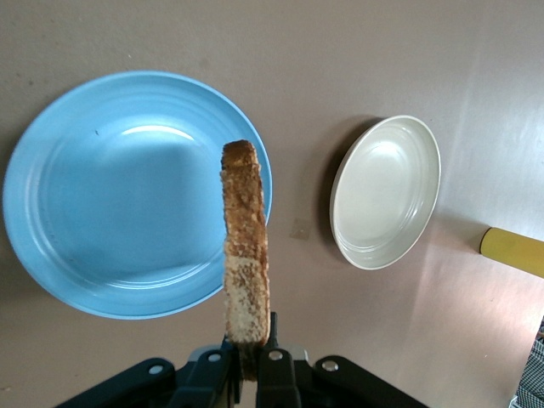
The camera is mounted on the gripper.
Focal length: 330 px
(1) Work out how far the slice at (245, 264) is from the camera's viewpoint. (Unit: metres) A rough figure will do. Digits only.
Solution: 0.12
